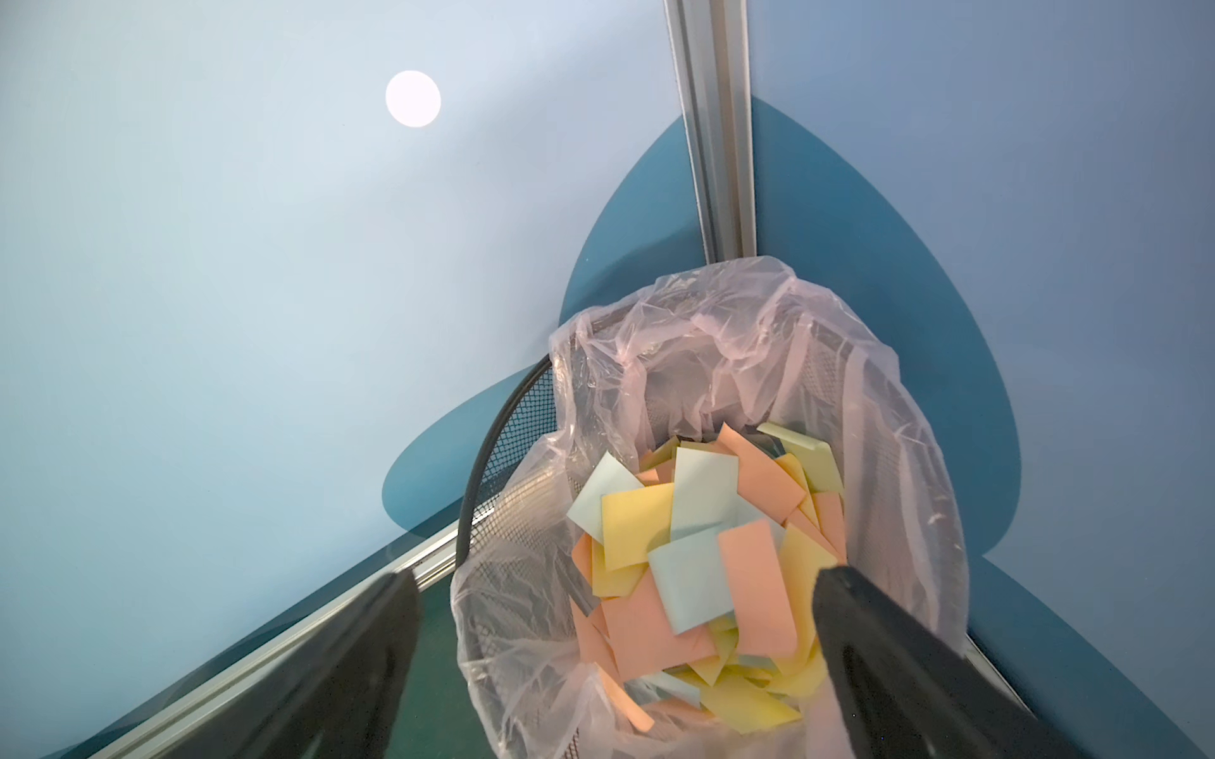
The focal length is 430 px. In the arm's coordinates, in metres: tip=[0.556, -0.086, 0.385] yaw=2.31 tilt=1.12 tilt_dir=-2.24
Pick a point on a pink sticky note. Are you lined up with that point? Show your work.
Pink sticky note: pixel (748, 549)
Where the gripper would land if lowered vertically: (718, 670)
Gap right in the image: about 0.032 m
Gap up in the image: about 0.063 m
Image right, in the arm's axes = (cos(yaw), sin(yaw)) = (cos(2.31), sin(2.31)) = (-0.674, 0.739)
Image up, in the arm's axes = (-sin(yaw), cos(yaw)) = (-0.739, -0.674)
Move = gap right * image right + gap up * image up = 0.032 * (-0.674, 0.739) + 0.063 * (-0.739, -0.674) = (-0.068, -0.019) m
New position = tip + move = (0.556, -0.086) + (-0.068, -0.019) = (0.488, -0.105) m
Length of the move = sqrt((-0.068)^2 + (-0.019)^2) = 0.071 m
Lined up (within 0.02 m)? 0.071 >= 0.02, so no
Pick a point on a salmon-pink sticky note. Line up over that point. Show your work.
Salmon-pink sticky note: pixel (769, 488)
Where the gripper would land if lowered vertically: (718, 670)
Gap right in the image: about 0.054 m
Gap up in the image: about 0.105 m
Image right, in the arm's axes = (cos(yaw), sin(yaw)) = (cos(2.31), sin(2.31)) = (-0.674, 0.739)
Image up, in the arm's axes = (-sin(yaw), cos(yaw)) = (-0.739, -0.674)
Move = gap right * image right + gap up * image up = 0.054 * (-0.674, 0.739) + 0.105 * (-0.739, -0.674) = (-0.114, -0.031) m
New position = tip + move = (0.556, -0.086) + (-0.114, -0.031) = (0.442, -0.117) m
Length of the move = sqrt((-0.114)^2 + (-0.031)^2) = 0.118 m
Lined up to begin with (within 0.02 m)? 0.118 >= 0.02, so no
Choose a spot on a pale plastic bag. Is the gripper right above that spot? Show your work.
Pale plastic bag: pixel (740, 346)
Where the gripper would land if lowered vertically: (718, 670)
Gap right in the image: about 0.046 m
Gap up in the image: about 0.139 m
Image right, in the arm's axes = (cos(yaw), sin(yaw)) = (cos(2.31), sin(2.31)) = (-0.674, 0.739)
Image up, in the arm's axes = (-sin(yaw), cos(yaw)) = (-0.739, -0.674)
Move = gap right * image right + gap up * image up = 0.046 * (-0.674, 0.739) + 0.139 * (-0.739, -0.674) = (-0.134, -0.060) m
New position = tip + move = (0.556, -0.086) + (-0.134, -0.060) = (0.422, -0.146) m
Length of the move = sqrt((-0.134)^2 + (-0.060)^2) = 0.147 m
Lined up (within 0.02 m)? 0.147 >= 0.02, so no
